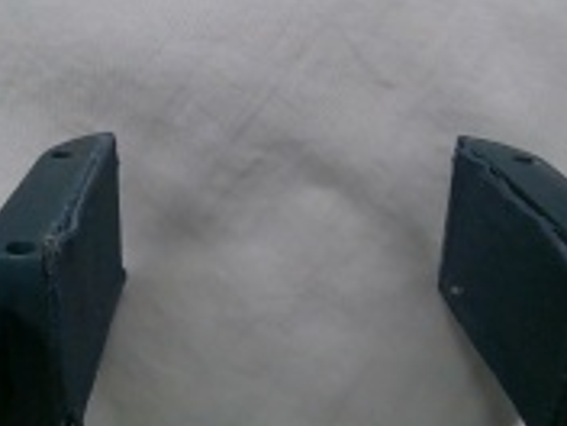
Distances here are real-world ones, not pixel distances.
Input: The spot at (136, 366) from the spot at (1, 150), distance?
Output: 6cm
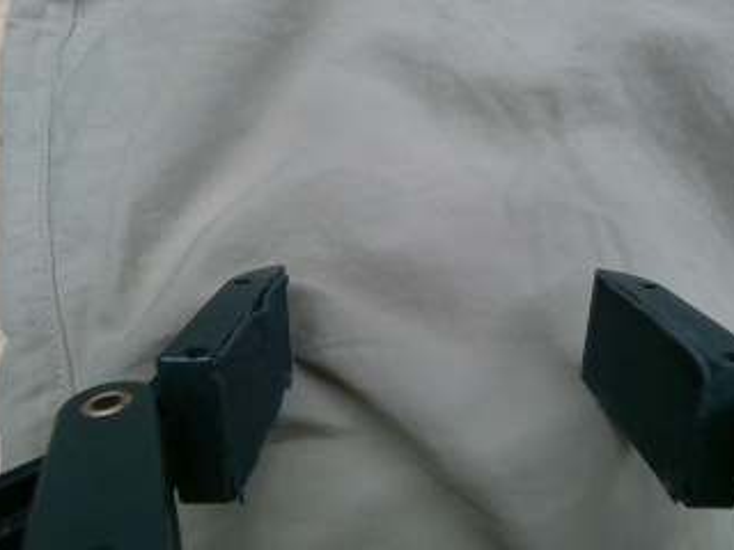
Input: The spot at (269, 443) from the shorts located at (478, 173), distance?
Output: 8cm
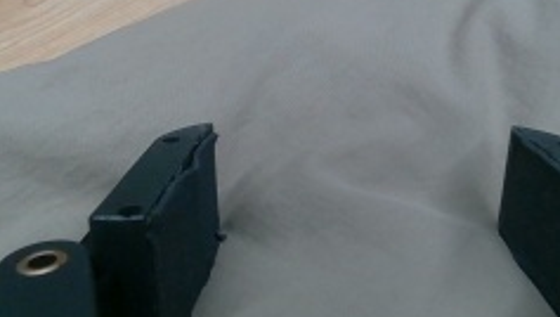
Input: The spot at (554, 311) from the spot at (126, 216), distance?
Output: 7cm
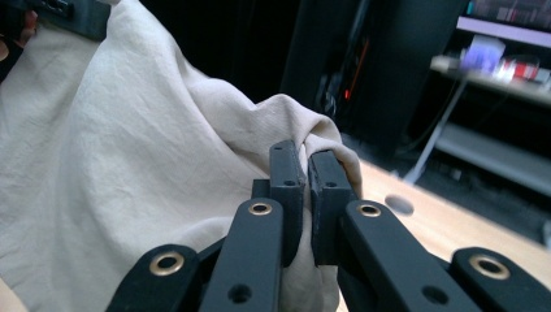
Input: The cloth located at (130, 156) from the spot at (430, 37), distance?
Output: 181cm
